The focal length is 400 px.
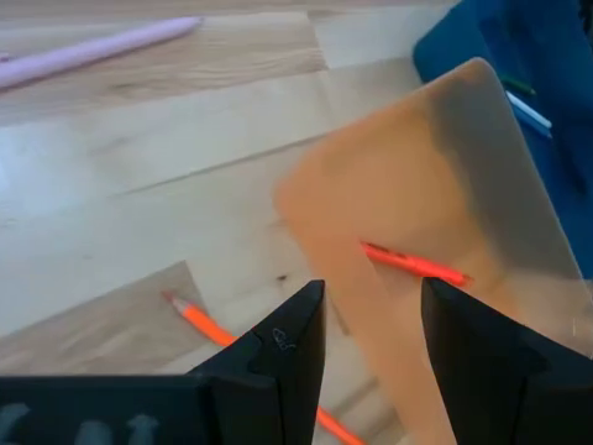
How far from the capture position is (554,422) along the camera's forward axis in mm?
48

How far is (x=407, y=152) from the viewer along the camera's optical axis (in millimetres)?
319

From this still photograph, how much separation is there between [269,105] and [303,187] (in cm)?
5.7

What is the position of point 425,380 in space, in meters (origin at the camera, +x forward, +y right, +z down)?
(0.295, 0.099, 0.120)

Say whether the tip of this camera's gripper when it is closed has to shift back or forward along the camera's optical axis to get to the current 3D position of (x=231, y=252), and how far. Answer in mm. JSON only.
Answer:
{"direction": "forward", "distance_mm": 128}

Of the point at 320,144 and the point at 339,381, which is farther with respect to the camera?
the point at 320,144

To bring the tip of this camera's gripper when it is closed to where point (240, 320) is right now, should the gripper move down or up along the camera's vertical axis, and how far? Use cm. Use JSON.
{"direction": "down", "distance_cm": 3.6}

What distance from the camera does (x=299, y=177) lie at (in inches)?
10.45

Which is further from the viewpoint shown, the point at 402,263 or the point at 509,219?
the point at 509,219

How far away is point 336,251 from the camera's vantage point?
272 mm

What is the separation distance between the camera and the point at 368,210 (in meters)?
0.290

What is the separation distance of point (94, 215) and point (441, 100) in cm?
26.1

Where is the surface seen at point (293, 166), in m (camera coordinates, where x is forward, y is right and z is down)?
(0.265, -0.001, -0.037)

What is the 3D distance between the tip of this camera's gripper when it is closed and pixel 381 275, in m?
0.186

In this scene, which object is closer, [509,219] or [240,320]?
[240,320]

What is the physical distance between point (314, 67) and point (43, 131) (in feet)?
0.560

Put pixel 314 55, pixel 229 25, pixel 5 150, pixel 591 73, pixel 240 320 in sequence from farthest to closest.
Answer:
pixel 591 73
pixel 314 55
pixel 229 25
pixel 240 320
pixel 5 150

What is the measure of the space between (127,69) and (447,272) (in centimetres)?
26.2

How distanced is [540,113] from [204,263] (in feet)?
1.358

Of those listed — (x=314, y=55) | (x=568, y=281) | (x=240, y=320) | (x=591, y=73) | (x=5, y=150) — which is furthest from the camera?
(x=591, y=73)

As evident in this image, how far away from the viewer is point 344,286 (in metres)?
0.270

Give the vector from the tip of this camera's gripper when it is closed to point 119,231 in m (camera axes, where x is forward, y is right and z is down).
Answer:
(0.101, -0.109, -0.015)

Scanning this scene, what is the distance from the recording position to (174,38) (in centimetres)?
23.7

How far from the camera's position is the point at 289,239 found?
25.5 cm

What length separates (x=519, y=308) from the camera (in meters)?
0.353

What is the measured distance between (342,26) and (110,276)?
0.238m

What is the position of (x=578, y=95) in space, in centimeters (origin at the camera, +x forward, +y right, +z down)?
(40.0, 30.3, -13.6)
